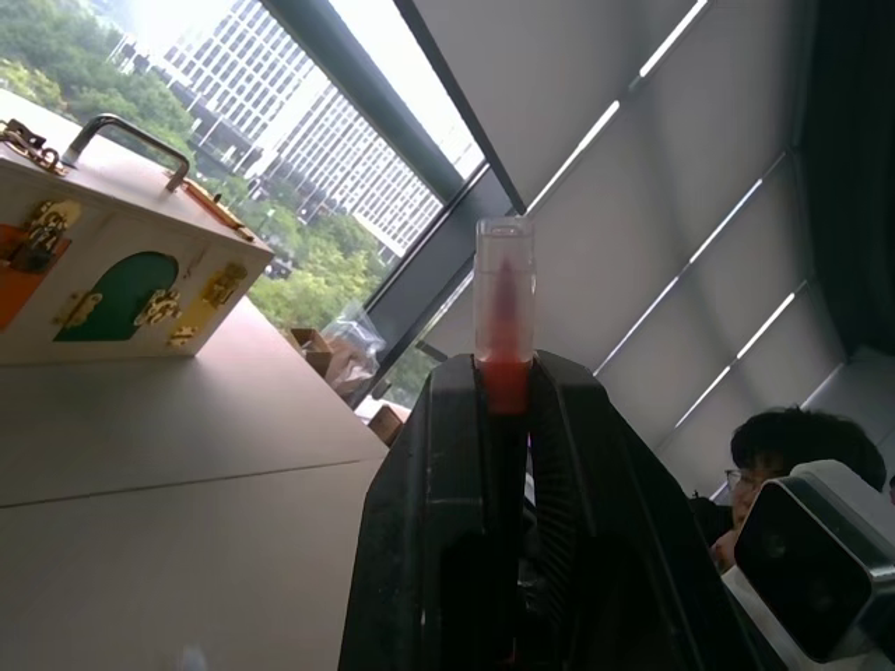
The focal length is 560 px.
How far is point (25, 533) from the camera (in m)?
0.259
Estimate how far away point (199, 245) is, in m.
0.430
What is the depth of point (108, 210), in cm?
32.9
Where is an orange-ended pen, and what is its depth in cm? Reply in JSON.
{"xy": [505, 243], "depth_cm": 9.5}
